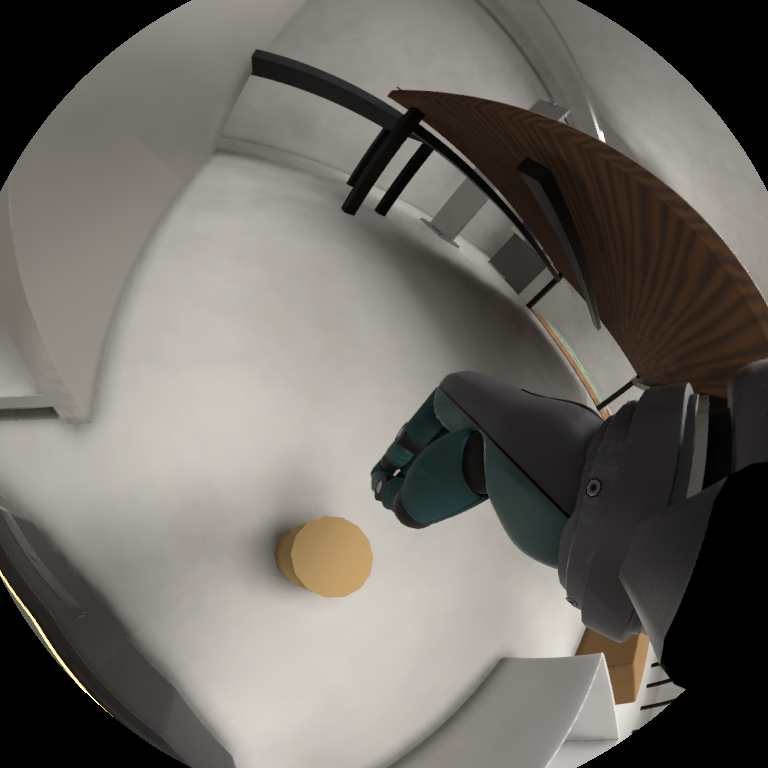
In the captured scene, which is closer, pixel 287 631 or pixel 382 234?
pixel 287 631

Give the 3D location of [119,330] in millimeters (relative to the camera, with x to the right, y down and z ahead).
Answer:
(-455, -92, 271)

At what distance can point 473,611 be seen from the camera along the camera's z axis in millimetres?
331

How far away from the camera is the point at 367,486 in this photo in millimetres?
397

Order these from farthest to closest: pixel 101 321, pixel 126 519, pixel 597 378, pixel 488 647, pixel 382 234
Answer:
pixel 597 378 > pixel 382 234 > pixel 488 647 > pixel 101 321 > pixel 126 519

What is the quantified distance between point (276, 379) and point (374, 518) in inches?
11.08

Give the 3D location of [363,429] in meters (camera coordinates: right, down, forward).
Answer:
(-0.037, 0.082, 0.462)

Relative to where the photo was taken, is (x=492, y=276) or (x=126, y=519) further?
(x=492, y=276)

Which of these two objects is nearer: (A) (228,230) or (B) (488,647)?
(B) (488,647)

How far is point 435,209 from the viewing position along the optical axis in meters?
3.405

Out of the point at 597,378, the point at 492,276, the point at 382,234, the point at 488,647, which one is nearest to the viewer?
the point at 488,647

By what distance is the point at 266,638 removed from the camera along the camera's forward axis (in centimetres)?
18.0

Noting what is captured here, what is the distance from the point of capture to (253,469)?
0.313 metres

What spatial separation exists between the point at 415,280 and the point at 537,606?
124.6 centimetres

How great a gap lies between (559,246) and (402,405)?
202.2cm

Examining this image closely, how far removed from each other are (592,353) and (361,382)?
21.695ft

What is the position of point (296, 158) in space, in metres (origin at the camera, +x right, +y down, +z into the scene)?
(-0.904, -2.329, 1.847)

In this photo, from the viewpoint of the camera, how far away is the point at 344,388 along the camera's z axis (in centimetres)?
49.4

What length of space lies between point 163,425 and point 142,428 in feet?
0.112

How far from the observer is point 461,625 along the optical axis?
0.995 feet

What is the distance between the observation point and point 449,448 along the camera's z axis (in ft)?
0.271

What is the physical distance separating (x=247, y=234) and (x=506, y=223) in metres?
5.272

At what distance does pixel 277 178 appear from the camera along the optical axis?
3.632 feet
